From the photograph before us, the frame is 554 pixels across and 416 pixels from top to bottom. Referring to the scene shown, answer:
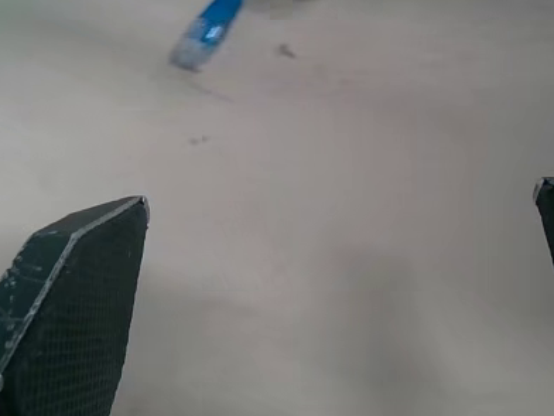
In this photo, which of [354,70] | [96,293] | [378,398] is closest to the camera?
[96,293]

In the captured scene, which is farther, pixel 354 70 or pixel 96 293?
pixel 354 70

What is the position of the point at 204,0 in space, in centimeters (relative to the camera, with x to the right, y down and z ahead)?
(-2.6, -7.4, 19.7)

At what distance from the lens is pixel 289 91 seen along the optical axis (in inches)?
6.91

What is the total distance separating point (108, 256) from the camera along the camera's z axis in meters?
0.08

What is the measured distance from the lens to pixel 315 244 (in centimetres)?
14.6

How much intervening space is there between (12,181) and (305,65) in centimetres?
9.5

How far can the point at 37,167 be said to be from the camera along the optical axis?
157mm

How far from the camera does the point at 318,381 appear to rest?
127 millimetres

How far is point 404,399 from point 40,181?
0.11m

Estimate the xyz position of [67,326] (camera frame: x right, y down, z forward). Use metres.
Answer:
(-0.025, 0.014, 0.068)

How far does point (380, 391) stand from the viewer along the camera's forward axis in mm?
125

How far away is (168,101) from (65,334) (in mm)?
115

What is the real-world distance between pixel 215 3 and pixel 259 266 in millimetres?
104

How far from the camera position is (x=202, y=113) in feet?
0.56

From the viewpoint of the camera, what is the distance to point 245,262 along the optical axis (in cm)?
14.2

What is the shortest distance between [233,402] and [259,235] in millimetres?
43

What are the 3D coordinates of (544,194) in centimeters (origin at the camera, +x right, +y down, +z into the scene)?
(4.8, -0.2, 9.9)

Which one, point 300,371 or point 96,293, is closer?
point 96,293

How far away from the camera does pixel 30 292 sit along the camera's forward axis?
66 mm

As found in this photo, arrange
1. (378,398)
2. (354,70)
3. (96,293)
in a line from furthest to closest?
1. (354,70)
2. (378,398)
3. (96,293)

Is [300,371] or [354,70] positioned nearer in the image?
[300,371]

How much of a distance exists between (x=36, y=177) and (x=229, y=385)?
8.0 centimetres
